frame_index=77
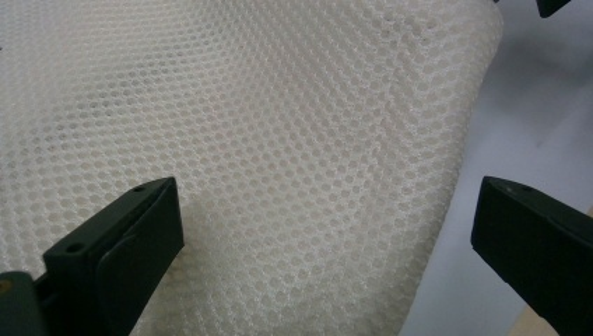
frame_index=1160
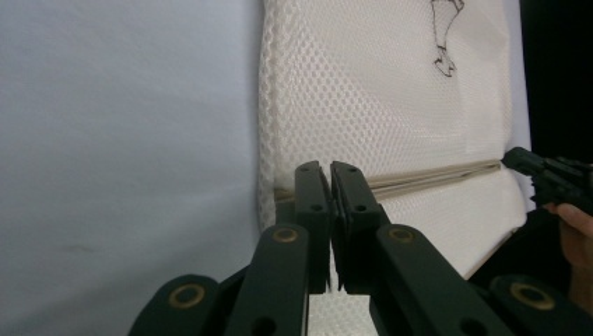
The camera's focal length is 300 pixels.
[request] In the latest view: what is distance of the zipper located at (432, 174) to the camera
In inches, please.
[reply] ~9.6 inches
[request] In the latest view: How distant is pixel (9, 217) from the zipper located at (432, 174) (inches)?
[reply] ~9.7 inches
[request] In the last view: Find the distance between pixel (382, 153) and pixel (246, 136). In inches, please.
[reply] ~3.9 inches
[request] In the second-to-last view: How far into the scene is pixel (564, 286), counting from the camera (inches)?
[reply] ~2.5 inches
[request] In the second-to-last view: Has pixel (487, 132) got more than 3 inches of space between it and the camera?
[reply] yes
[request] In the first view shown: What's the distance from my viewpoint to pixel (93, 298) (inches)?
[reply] ~2.3 inches
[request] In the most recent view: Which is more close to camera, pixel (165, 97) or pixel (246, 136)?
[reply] pixel (165, 97)
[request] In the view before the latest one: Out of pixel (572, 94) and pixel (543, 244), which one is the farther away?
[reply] pixel (572, 94)
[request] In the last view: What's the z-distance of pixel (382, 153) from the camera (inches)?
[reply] ~7.5 inches
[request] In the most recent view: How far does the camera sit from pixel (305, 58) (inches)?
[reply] ~5.8 inches
